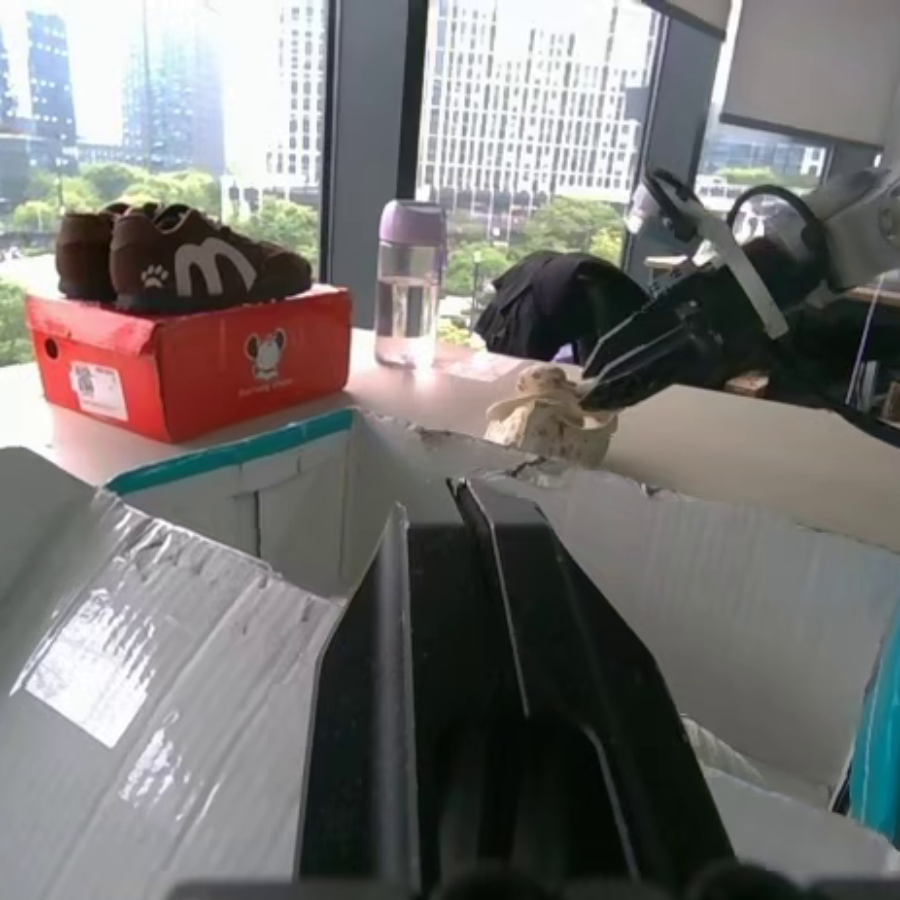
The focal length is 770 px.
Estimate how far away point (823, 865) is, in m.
0.10
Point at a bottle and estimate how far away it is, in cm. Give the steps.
Position in the image: (409, 282)
Edges: (378, 282), (440, 285)
Span in pixels = sqrt((440 - 378)**2 + (285 - 282)**2) = 62 px
Real span ~ 6.1 cm
Depth = focal length * real span / span in pixels = 770 * 6.1 / 62 = 75.8 cm
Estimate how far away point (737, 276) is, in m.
0.40
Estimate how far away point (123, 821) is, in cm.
13.7
